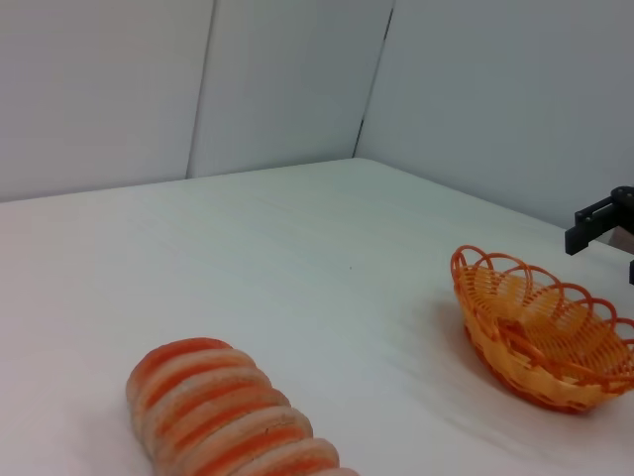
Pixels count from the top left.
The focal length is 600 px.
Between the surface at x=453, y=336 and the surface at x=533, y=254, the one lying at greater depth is the surface at x=533, y=254.
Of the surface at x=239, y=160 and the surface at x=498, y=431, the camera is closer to the surface at x=498, y=431.
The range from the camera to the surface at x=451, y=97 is 871mm.
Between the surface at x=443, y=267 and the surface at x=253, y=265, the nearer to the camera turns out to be the surface at x=253, y=265.
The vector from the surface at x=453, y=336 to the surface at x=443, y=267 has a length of 138mm.
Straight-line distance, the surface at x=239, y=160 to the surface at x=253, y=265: 258mm.
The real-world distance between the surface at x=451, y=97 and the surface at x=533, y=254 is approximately 300mm.
